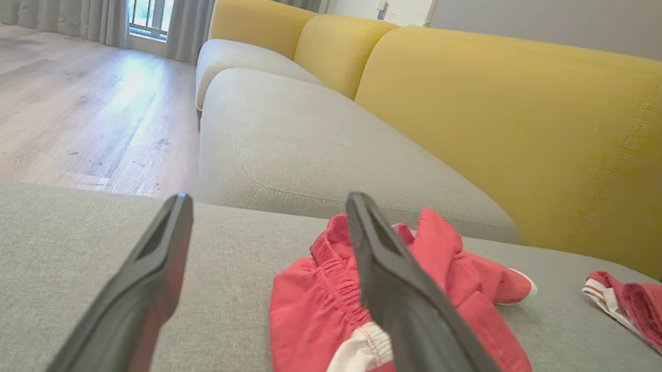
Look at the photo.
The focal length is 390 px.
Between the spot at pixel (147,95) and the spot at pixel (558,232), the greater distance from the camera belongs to the spot at pixel (147,95).
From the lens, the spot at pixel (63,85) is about 1753mm away.
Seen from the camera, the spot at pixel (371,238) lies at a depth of 90mm.
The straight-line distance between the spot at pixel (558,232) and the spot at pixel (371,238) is 814mm.
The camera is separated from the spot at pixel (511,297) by 363mm.
